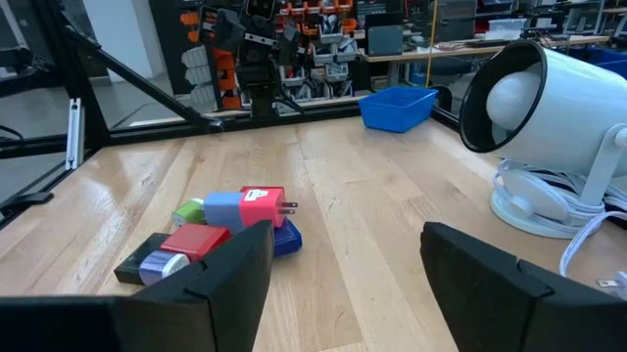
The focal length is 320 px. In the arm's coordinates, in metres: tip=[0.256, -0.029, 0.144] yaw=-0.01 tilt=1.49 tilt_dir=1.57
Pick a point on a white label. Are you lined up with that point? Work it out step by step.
White label: at (256, 194)
Where the gripper would land if it went straight down: below the picture
Offset right in the picture ≈ -0.083 m
Offset up in the picture ≈ 0.212 m
Picture right, in the arm's axes = (cos(yaw), sin(yaw)) = (cos(-0.01), sin(-0.01)) = (1.000, -0.010)
Picture up, in the arm's axes = (-sin(yaw), cos(yaw)) = (0.010, 1.000)
Move = offset right × picture right + offset up × picture up = -0.083 × (1.000, -0.010) + 0.212 × (0.010, 1.000) = (-0.081, 0.213) m
Goal = tip + move = (0.256, -0.029) + (-0.081, 0.213) = (0.175, 0.184) m
Distance to move = √((-0.081)² + 0.213²) = 0.228 m
Lined up (within 0.02 m)? 0.228 ≥ 0.02, so no
